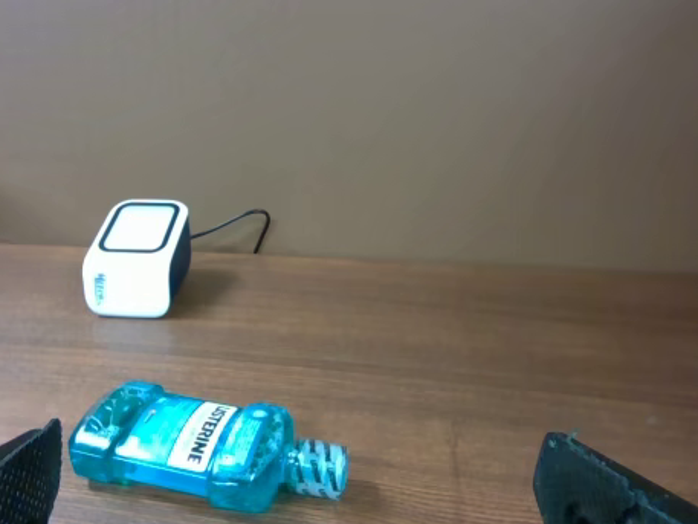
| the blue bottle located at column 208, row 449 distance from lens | 11.1 in. |
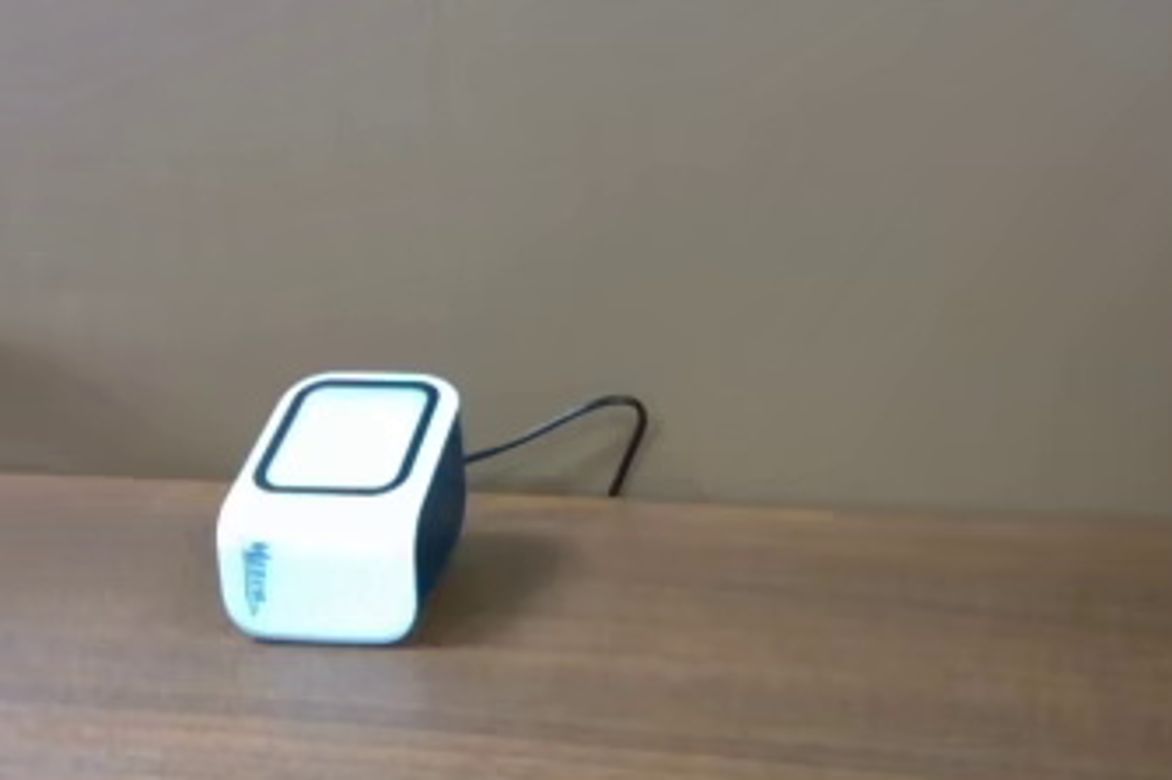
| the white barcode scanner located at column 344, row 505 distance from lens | 19.1 in. |
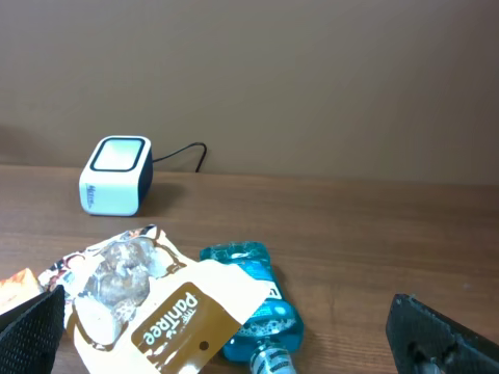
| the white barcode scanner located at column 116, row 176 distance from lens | 19.0 in. |
